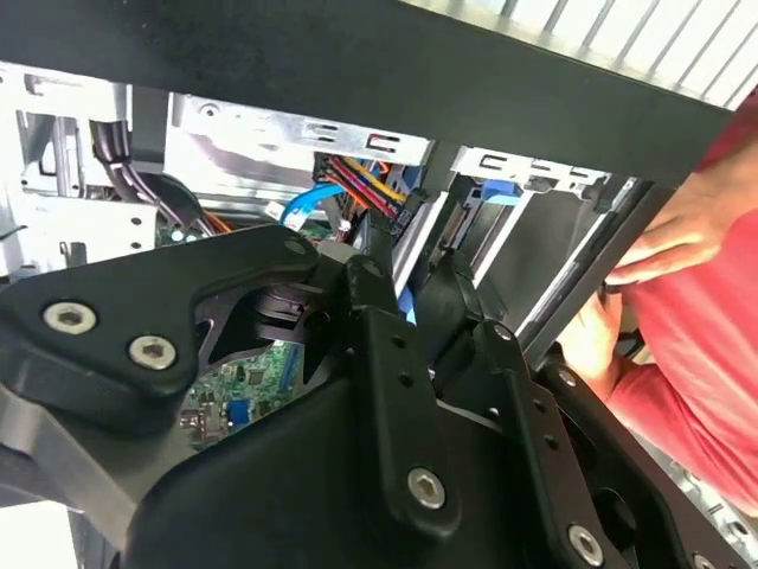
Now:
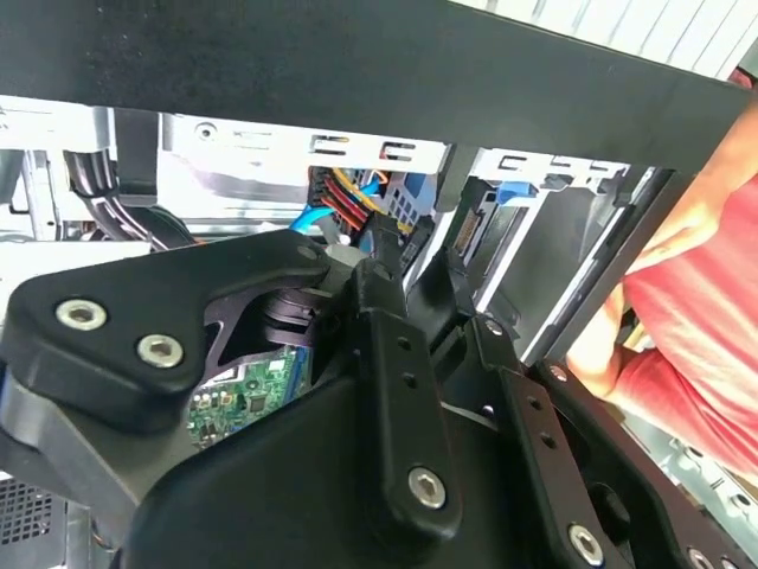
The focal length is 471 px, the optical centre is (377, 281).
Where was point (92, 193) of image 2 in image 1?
[111, 159]
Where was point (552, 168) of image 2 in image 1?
[533, 171]
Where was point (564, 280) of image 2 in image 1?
[546, 279]
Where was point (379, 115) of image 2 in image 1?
[366, 109]
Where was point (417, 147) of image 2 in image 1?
[401, 140]
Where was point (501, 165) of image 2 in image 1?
[482, 163]
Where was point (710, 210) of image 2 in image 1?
[712, 230]
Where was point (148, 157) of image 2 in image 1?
[158, 130]
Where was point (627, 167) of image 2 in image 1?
[607, 176]
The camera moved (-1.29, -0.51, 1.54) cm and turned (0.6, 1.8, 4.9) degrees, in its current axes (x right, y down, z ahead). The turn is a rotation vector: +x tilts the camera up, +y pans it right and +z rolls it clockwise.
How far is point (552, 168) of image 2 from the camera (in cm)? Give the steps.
Same point in image 1: (533, 171)
Lens distortion: small
Without the rotation = (533, 171) rotated by (-0.6, -1.8, -4.9) degrees = (507, 165)
Shift in x = 507 − 552 = -45 px
Pixels from centre = 507 − 377 = 130 px
Depth = (focal length × move right − pixels from centre × move ahead) ÷ shift = (471 × (-1.29) − 130 × 1.54) ÷ (-45) = (-607.59 − 200.2) ÷ (-45) = -807.79 ÷ (-45) = 18.0 cm
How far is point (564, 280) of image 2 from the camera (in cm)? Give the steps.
Same point in image 1: (546, 279)
Lens distortion: small
Without the rotation = (546, 279) rotated by (-0.6, -1.8, -4.9) degrees = (529, 270)
Shift in x = 529 − 564 = -35 px
Pixels from centre = 529 − 377 = 152 px
Depth = (focal length × move right − pixels from centre × move ahead) ÷ shift = (471 × (-1.29) − 152 × 1.54) ÷ (-35) = (-607.59 − 234.08) ÷ (-35) = -841.67 ÷ (-35) = 24.0 cm
